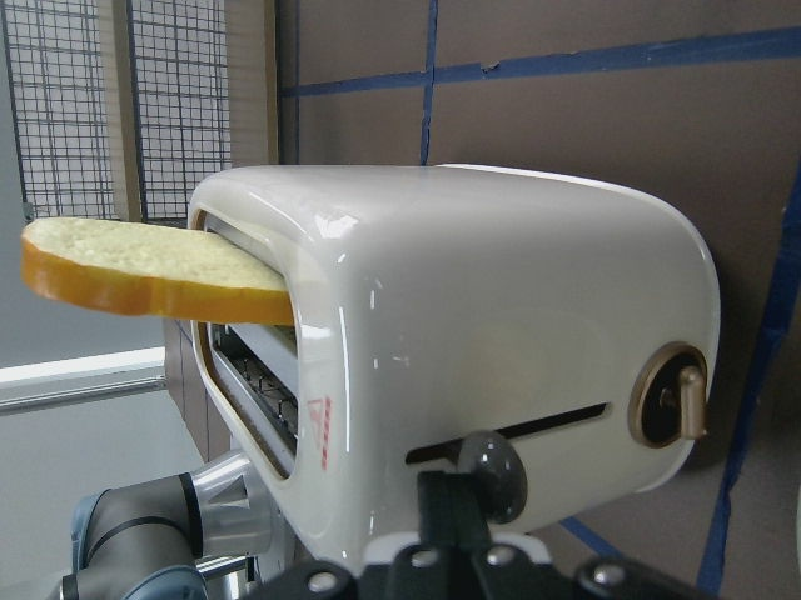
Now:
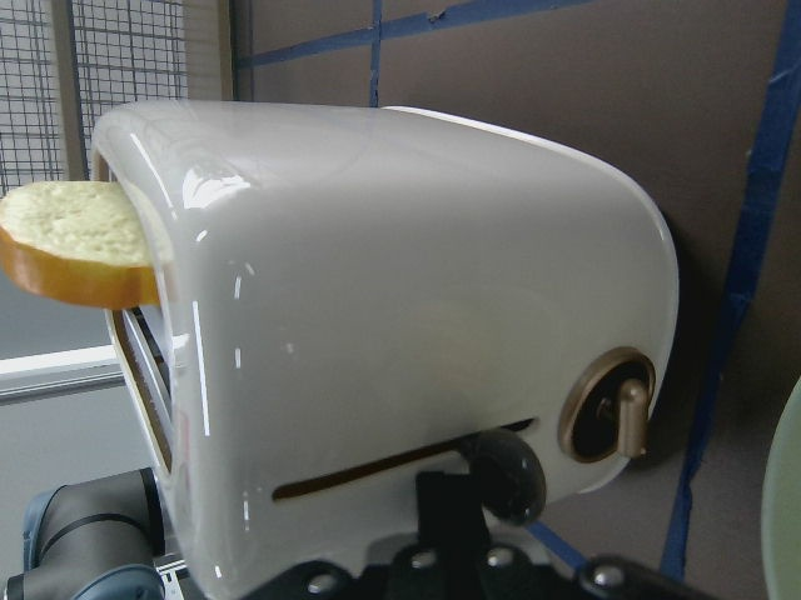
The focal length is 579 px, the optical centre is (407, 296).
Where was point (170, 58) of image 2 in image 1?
[213, 83]
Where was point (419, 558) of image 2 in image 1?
on the gripper
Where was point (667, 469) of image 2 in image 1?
[709, 478]
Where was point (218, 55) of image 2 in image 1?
[264, 84]
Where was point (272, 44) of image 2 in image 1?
[320, 77]
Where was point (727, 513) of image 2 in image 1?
[763, 518]
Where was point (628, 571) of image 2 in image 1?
on the gripper
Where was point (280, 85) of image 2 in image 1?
[328, 116]
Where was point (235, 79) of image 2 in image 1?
[280, 106]
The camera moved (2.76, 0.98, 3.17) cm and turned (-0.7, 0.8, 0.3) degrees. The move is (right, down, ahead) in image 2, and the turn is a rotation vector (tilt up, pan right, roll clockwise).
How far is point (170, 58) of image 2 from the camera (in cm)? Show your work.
In image 1: (213, 83)
Lens distortion: small
With the camera's turn undone = (213, 83) rotated by (0.7, -0.8, -0.3) degrees = (202, 75)
Shift in x = 202 − 170 = 32 px
Pixels from centre = 202 − 407 = -205 px
Depth = (focal length × move right − pixels from centre × move ahead) / shift = (579 × 2.76 − (-205) × 3.17) / 32 = (1598.04 − (-649.85)) / 32 = 2247.89 / 32 = 70.2 cm
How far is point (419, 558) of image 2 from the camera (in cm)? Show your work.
In image 1: it moves with the camera, so can't triangulate
Depth ≈ 11.1 cm
